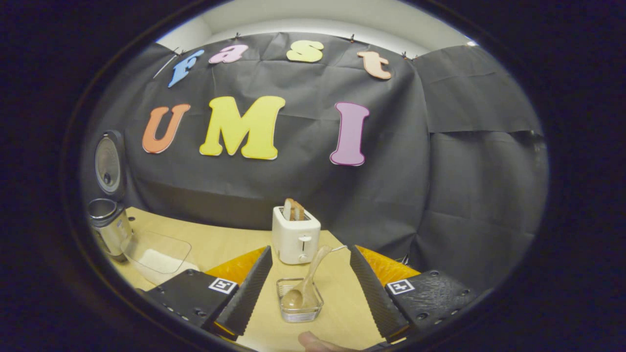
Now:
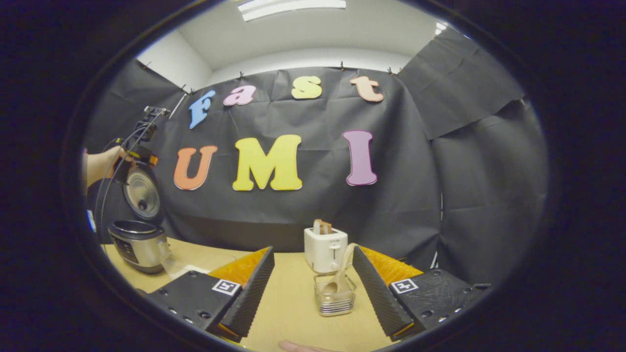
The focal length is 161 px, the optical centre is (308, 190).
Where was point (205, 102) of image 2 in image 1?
[191, 61]
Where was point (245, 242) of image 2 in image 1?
[207, 215]
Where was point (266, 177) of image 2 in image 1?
[237, 141]
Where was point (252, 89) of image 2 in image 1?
[244, 48]
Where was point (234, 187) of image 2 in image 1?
[201, 150]
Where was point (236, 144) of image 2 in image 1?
[211, 103]
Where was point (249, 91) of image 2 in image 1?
[239, 49]
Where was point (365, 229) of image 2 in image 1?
[340, 214]
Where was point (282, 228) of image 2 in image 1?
[249, 203]
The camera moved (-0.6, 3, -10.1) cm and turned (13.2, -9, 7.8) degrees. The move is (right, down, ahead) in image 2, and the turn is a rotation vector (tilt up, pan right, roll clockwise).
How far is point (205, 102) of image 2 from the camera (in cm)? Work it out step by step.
Same point in image 1: (191, 61)
Lens distortion: too large to triangulate
Estimated depth ~ 85.5 cm
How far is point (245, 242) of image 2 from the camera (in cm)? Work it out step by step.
Same point in image 1: (207, 215)
Lens distortion: too large to triangulate
Estimated depth ~ 71.3 cm
